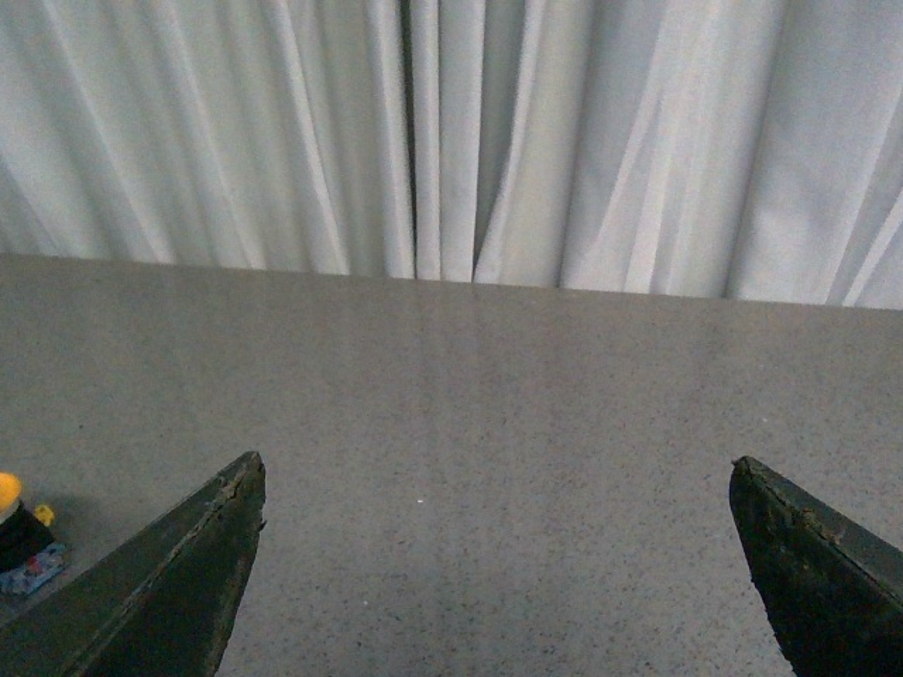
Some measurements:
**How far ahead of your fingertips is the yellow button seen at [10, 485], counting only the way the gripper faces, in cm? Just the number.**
16.6

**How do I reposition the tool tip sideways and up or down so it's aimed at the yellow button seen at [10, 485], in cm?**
26.9 to the left; 16.7 down

